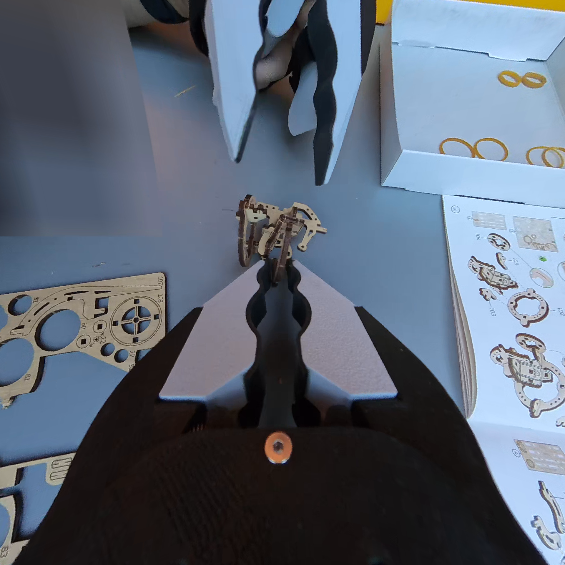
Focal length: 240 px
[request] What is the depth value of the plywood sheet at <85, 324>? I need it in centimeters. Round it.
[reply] 14
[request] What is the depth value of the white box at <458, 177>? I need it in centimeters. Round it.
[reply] 17
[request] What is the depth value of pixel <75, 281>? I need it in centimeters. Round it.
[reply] 15
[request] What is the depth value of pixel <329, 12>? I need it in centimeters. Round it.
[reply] 12
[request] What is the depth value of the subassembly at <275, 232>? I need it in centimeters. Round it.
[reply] 14
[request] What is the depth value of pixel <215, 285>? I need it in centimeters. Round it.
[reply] 16
